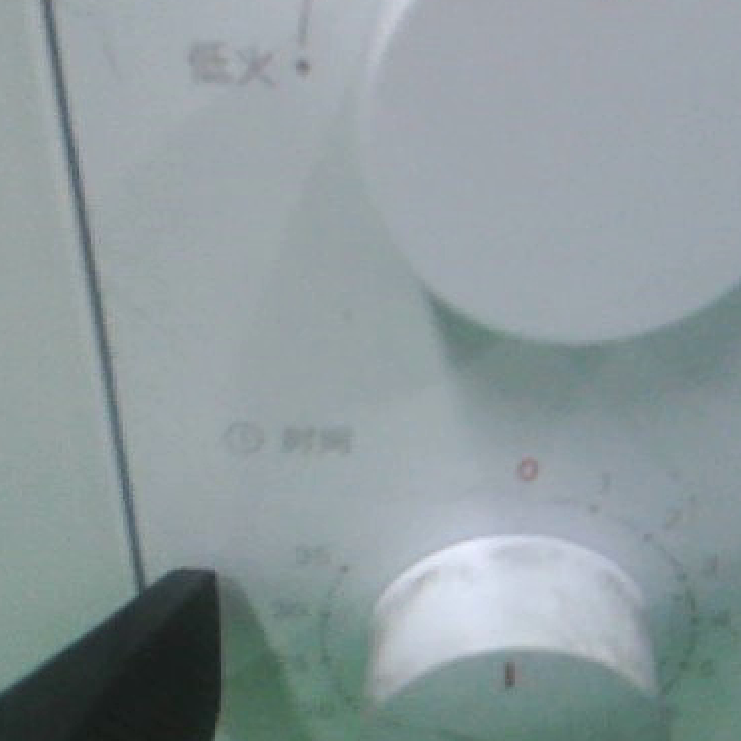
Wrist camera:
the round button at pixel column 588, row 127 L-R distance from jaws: Right 0.2 in.
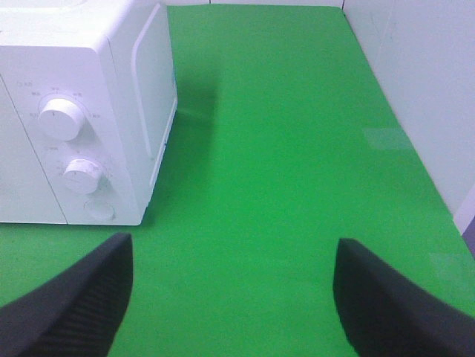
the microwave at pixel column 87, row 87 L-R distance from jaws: Left 5.0 in.
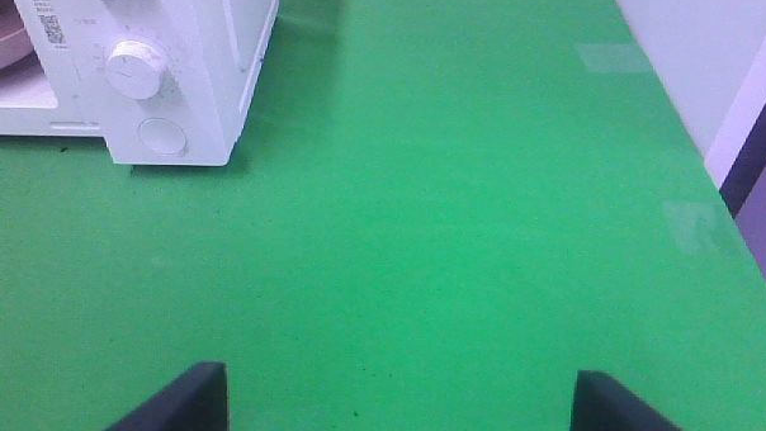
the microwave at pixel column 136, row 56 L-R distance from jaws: Left 6.8 in.
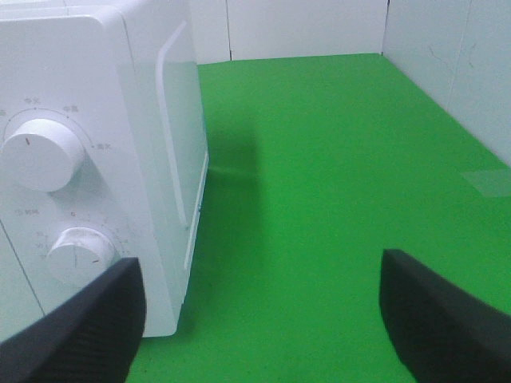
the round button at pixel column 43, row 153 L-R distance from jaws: Left 4.3 in.
